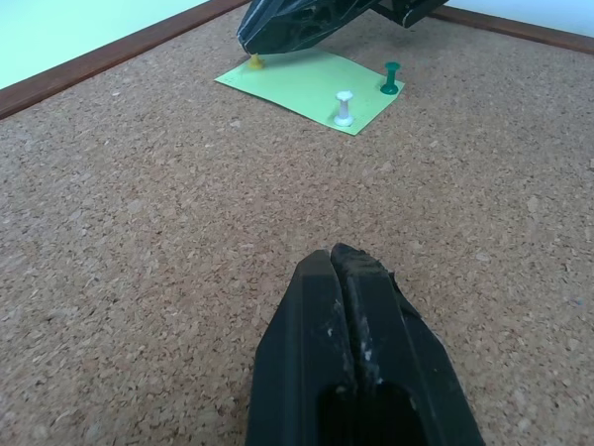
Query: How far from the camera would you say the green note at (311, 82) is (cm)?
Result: The distance between the lens and the green note at (311, 82) is 17.7 cm.
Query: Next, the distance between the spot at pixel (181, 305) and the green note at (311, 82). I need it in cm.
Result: Between the spot at pixel (181, 305) and the green note at (311, 82), the distance is 12.1 cm.
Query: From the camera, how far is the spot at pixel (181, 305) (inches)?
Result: Measured from the camera, the spot at pixel (181, 305) is 3.9 in away.
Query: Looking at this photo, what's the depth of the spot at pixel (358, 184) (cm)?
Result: The distance from the camera to the spot at pixel (358, 184) is 13.2 cm.
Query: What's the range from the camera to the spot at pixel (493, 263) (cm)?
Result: The estimated depth of the spot at pixel (493, 263) from the camera is 11.0 cm.
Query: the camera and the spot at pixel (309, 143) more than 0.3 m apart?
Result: nope
